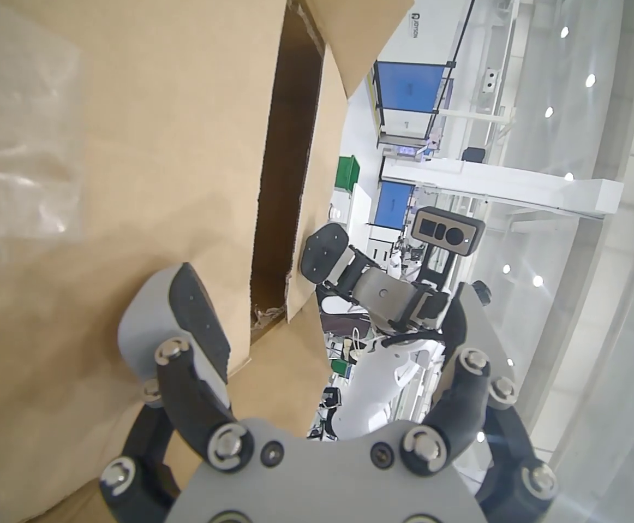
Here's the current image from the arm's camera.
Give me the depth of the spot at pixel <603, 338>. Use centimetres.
Approximately 388.3 centimetres.
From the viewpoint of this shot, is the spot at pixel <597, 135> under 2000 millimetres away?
No.
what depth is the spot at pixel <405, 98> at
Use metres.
Approximately 4.163 metres.
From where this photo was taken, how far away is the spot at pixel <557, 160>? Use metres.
Approximately 4.419 metres.
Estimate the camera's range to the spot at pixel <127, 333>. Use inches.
Approximately 3.0 inches.
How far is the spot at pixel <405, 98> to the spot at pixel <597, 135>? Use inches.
Approximately 125.3 inches.
